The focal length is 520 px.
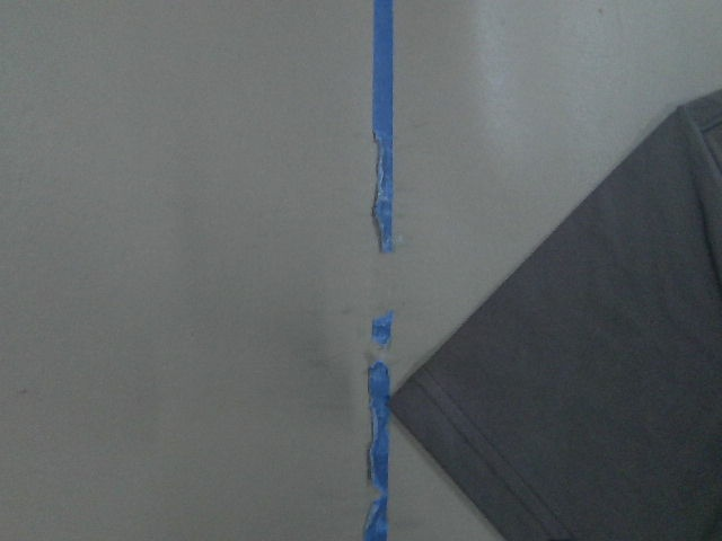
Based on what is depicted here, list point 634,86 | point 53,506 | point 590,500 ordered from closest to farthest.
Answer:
point 53,506, point 590,500, point 634,86

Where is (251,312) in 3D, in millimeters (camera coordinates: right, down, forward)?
(-48, 17, 228)

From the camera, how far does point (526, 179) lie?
0.259 m

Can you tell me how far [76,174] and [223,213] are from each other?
6.6cm

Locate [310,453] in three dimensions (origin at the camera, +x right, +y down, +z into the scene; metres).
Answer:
(-0.021, 0.075, 0.219)

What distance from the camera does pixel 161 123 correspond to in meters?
0.240

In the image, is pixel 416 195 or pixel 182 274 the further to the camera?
pixel 416 195

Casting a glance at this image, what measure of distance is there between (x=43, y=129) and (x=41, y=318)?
85 millimetres

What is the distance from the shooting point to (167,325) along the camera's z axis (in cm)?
22.3

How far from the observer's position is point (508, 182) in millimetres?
258

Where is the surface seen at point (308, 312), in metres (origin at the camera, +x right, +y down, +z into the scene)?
(-0.023, 0.017, 0.232)

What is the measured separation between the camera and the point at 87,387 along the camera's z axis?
8.41 inches

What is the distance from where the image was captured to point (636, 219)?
263 millimetres

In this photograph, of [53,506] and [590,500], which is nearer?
[53,506]

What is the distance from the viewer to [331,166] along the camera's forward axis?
247mm

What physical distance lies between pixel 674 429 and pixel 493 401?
87 millimetres

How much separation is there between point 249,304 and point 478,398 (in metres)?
0.109

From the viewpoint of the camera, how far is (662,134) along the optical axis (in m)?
0.275

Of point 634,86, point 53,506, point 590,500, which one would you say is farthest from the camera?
point 634,86

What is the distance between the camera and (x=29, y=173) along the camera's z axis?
0.228 m

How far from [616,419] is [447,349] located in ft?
0.277

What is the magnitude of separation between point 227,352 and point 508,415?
0.126 meters

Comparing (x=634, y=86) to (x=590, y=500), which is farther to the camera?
(x=634, y=86)
